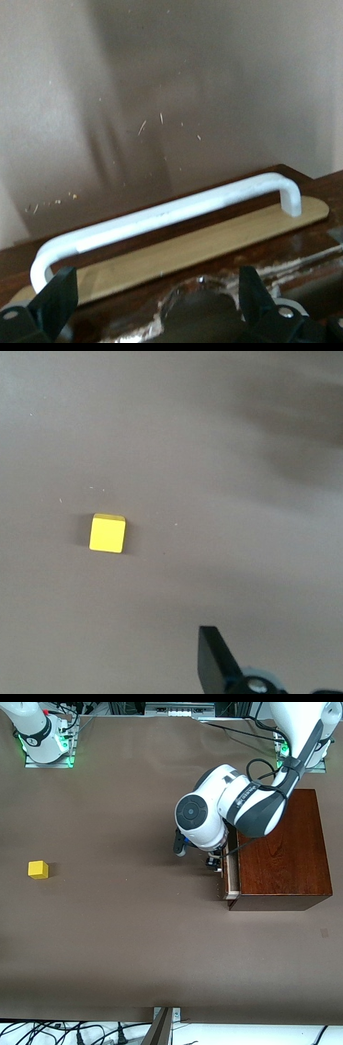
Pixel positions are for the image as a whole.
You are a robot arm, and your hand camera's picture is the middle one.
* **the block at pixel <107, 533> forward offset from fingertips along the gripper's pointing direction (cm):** 36.9
